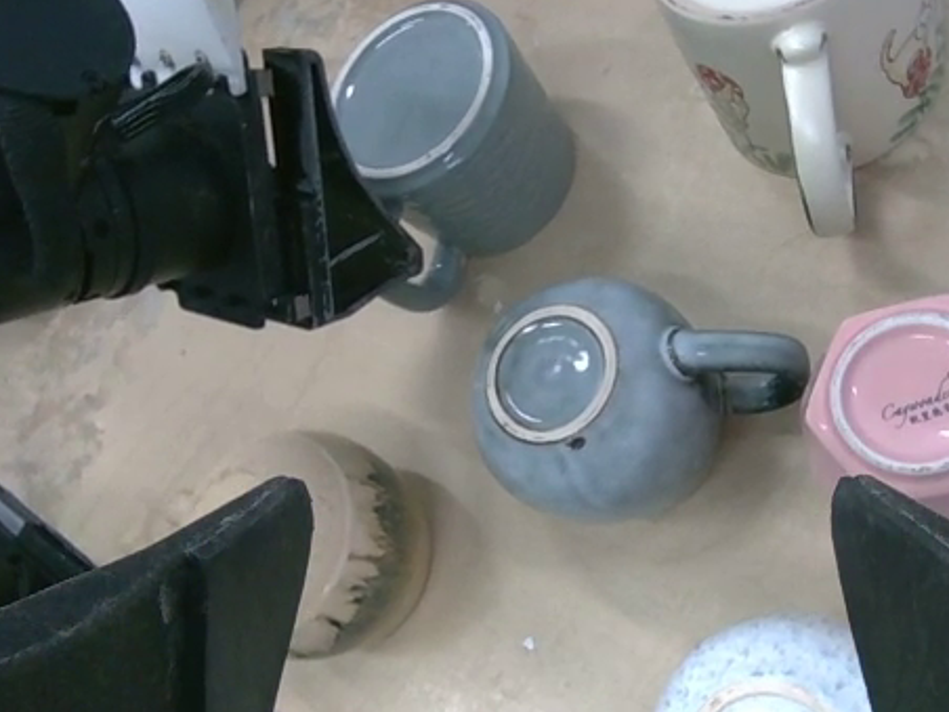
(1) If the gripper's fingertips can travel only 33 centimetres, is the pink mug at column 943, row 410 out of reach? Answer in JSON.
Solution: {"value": false}
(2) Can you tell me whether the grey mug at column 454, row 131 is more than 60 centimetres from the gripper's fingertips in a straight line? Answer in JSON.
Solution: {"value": false}
